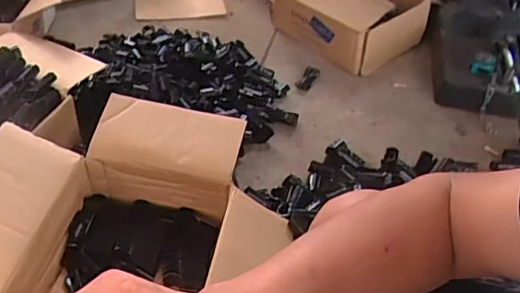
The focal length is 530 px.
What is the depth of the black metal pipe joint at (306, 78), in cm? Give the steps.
Endpoints: (315, 67), (299, 89)
True size ≈ 6.7 cm
Size in pixels = √((315 − 299)² + (89 − 67)²) = 27 px
Depth = focal length × true size ÷ size in pixels = 530 × 6.7 ÷ 27 = 131.5 cm
